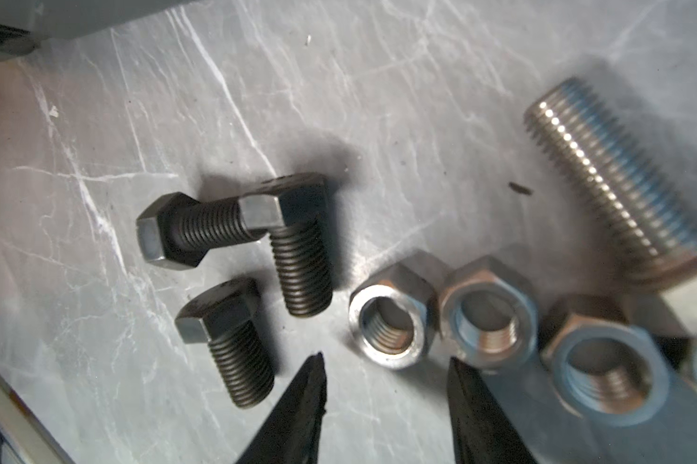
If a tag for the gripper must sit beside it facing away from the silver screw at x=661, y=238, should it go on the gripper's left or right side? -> Left.
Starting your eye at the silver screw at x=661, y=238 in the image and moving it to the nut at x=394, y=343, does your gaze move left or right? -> Left.
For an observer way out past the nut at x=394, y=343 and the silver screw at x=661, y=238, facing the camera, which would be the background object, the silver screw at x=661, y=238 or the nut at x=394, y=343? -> The silver screw.
